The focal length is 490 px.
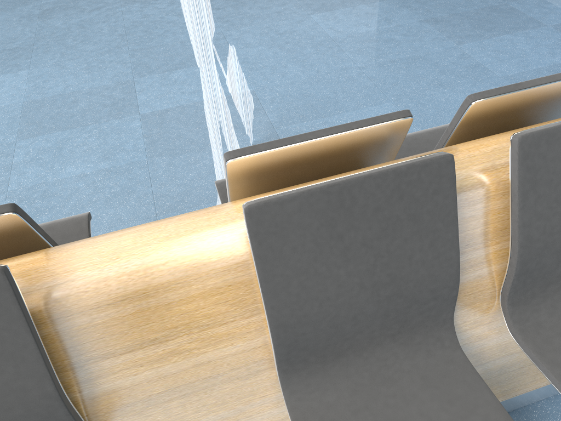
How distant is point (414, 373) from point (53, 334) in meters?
0.88

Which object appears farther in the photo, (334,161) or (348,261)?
(334,161)

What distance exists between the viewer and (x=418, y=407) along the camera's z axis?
3.89ft

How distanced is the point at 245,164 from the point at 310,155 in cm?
17

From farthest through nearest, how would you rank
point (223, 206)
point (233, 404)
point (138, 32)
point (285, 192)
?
point (138, 32)
point (233, 404)
point (223, 206)
point (285, 192)

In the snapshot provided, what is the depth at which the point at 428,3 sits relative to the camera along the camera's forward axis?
3986 millimetres

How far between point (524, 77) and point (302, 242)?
2605 millimetres

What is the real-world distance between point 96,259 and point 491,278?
102 centimetres

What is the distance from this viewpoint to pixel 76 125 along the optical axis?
2992 millimetres

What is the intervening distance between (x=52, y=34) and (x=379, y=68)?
9.03 ft

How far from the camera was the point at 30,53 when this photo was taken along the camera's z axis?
3830 millimetres

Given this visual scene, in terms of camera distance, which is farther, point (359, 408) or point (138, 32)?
point (138, 32)

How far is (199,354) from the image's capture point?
3.88ft

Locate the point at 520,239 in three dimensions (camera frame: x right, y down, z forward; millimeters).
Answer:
(597, 72, 1211)

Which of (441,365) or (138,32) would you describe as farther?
(138,32)

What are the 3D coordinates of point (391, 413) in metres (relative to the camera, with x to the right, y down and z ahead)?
(0.27, 0.49, 1.18)

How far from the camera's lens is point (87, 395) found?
3.76 ft

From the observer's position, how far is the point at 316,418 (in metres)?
1.19

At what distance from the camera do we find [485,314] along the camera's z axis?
1372 millimetres

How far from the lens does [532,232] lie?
3.98 feet

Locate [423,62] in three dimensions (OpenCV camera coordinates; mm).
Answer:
(961, -994, 3260)

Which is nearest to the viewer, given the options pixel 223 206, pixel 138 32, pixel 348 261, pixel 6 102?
pixel 348 261

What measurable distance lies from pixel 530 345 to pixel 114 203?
1920 mm
